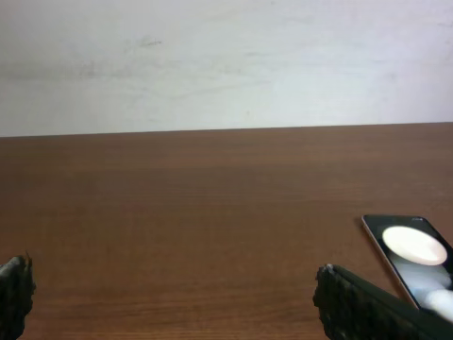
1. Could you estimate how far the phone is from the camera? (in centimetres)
approx. 28.3 cm
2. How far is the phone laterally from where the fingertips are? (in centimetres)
right 24.3 cm
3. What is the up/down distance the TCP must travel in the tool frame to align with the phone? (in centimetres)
down 14.7 cm
